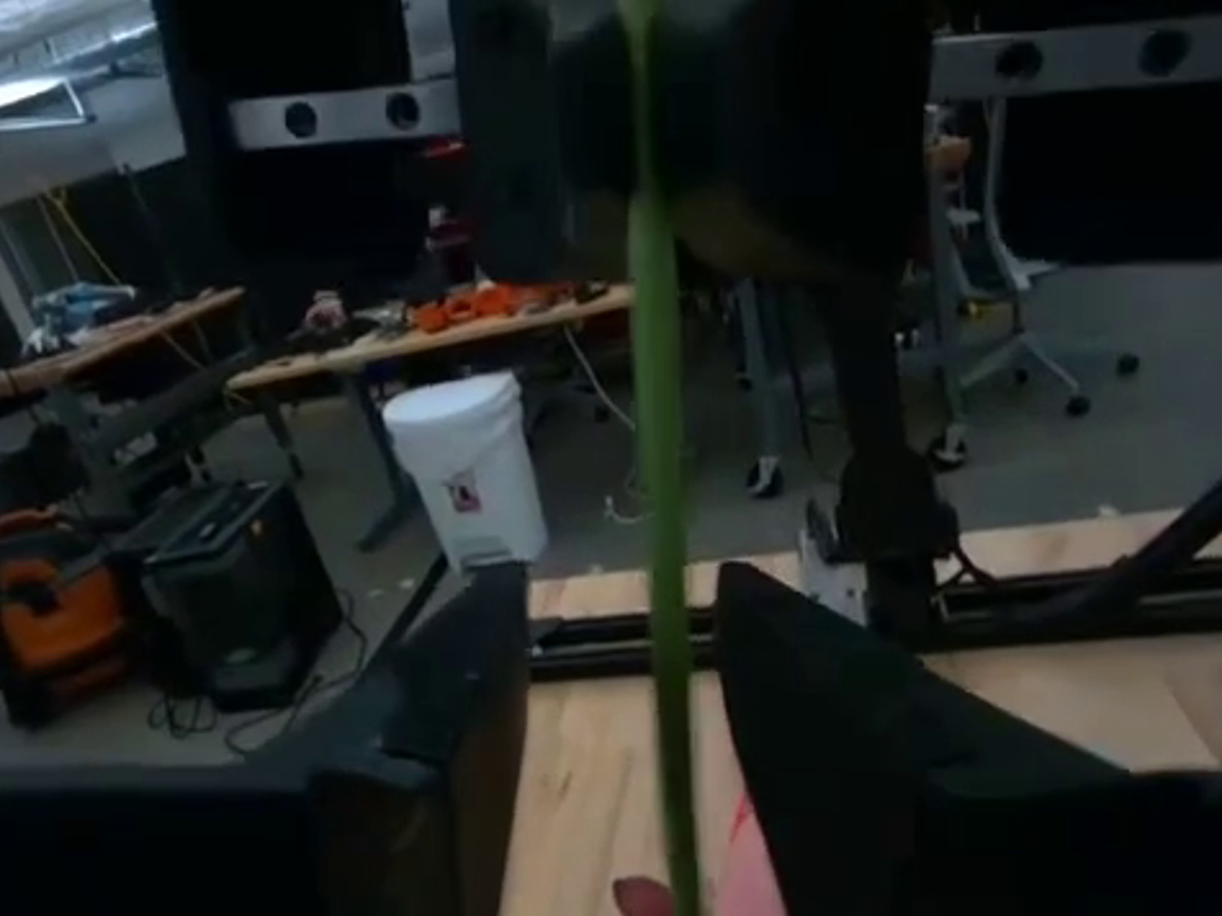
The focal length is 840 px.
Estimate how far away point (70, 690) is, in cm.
265.6
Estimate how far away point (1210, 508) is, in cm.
59.5
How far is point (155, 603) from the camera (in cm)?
241.7
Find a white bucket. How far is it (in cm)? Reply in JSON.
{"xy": [459, 418], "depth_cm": 254.3}
